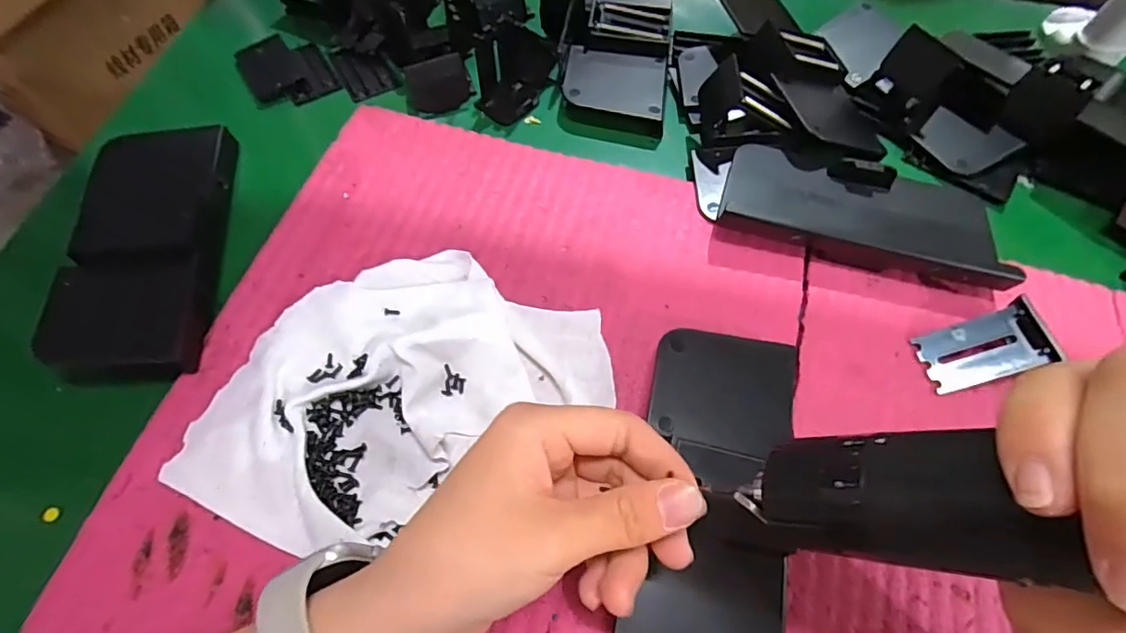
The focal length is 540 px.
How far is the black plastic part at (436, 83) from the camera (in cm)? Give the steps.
Endpoints: (406, 96), (469, 76)
Physical size ≈ 4.5 cm
Size in pixels = √((469 - 406)² + (96 - 76)²) = 66 px
Depth = focal length × physical size / size in pixels = 540 × 4.5 / 66 = 36.8 cm
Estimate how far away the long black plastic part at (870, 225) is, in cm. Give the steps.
Endpoints: (717, 208), (1024, 274)
Physical size ≈ 19.2 cm
Size in pixels = √((1024 - 717)² + (274 - 208)²) = 314 px
Depth = focal length × physical size / size in pixels = 540 × 19.2 / 314 = 33.0 cm
